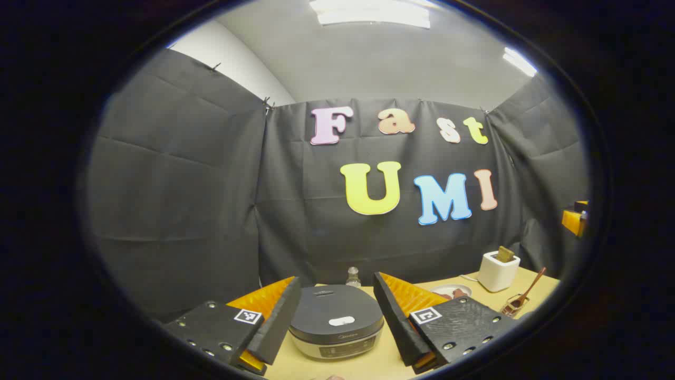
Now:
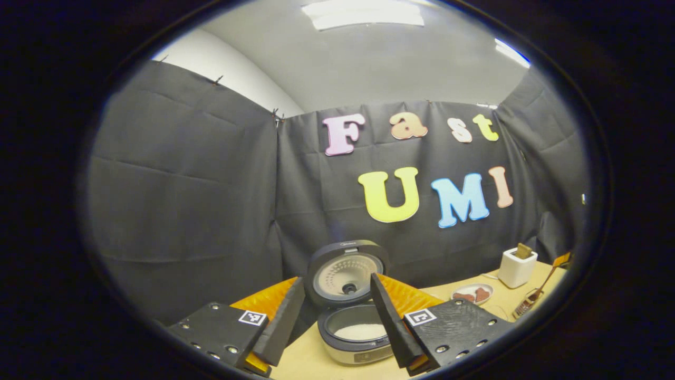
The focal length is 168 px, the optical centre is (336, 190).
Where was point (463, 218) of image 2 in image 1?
[444, 217]
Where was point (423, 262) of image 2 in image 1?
[400, 258]
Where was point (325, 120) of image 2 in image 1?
[313, 110]
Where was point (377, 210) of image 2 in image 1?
[357, 202]
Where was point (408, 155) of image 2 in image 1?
[393, 150]
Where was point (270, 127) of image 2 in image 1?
[259, 114]
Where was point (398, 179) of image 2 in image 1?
[380, 172]
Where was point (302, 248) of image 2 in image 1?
[279, 235]
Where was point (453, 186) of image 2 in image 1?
[436, 184]
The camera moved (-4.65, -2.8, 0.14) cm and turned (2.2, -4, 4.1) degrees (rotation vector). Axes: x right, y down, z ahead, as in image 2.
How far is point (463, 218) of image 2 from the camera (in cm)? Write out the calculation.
Match in image 1: (444, 217)
Lens distortion: too large to triangulate
Depth by eye ≈ 75.5 cm
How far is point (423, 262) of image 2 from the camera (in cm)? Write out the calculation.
Match in image 1: (400, 258)
Lens distortion: too large to triangulate
Depth by eye ≈ 76.5 cm
